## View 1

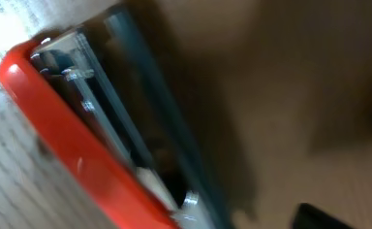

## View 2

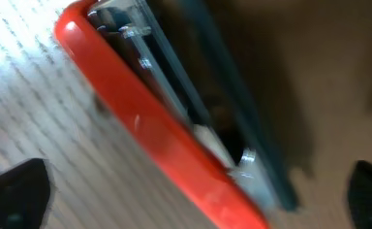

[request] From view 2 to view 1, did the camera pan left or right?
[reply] right
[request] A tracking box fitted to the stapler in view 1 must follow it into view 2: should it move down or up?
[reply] up
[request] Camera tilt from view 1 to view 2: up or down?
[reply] down
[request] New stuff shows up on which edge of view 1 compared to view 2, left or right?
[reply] right
